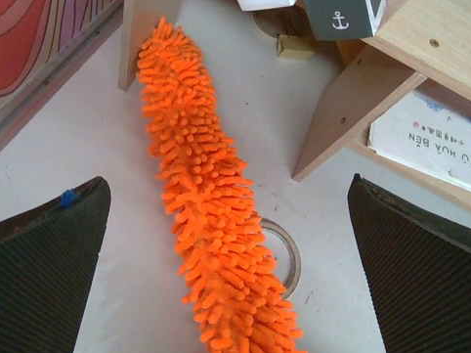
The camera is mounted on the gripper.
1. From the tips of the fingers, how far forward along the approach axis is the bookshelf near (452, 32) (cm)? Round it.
The gripper's remaining advance to be level with the bookshelf near (452, 32) is 19 centimetres.
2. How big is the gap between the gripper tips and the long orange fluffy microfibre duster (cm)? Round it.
The Euclidean distance from the gripper fingertips to the long orange fluffy microfibre duster is 20 centimetres.
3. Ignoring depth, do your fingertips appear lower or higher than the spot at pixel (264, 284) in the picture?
The fingertips are higher in the picture.
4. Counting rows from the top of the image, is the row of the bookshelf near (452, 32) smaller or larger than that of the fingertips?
The row number is smaller for the bookshelf near (452, 32).
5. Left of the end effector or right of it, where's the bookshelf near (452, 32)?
The side of the gripper that the bookshelf near (452, 32) is on is the right.
